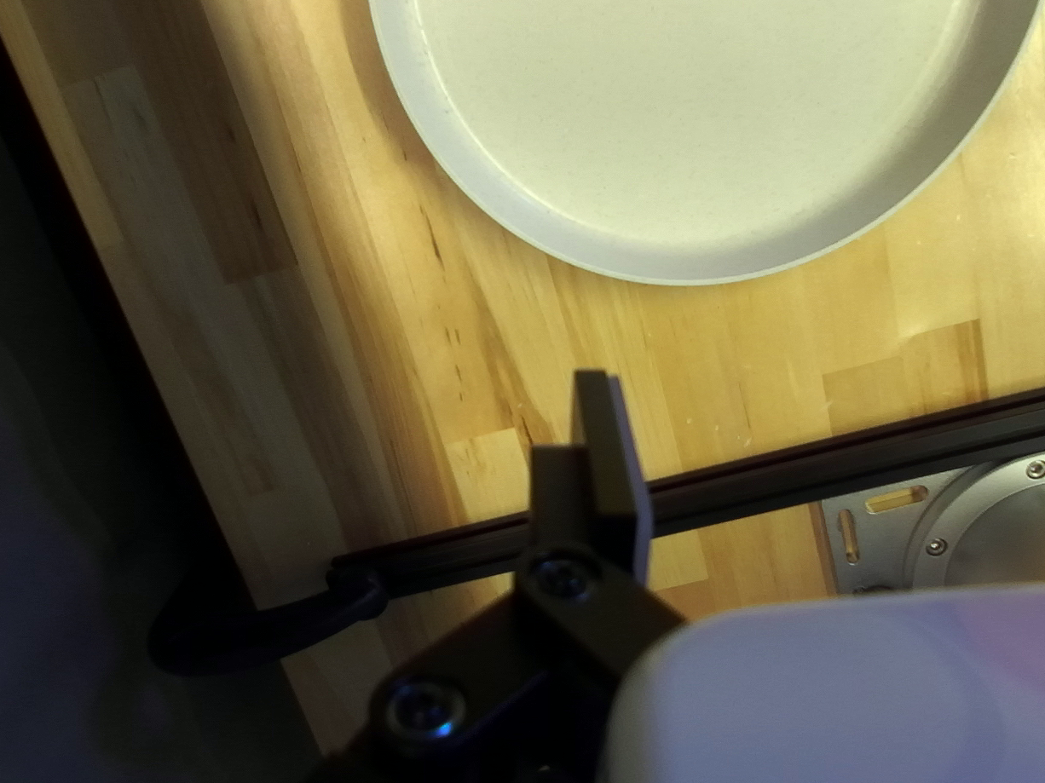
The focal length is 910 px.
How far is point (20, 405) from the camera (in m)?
0.447
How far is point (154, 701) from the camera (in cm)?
46.2
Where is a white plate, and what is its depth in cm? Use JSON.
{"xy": [692, 94], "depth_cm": 36.1}
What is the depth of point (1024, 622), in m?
0.076
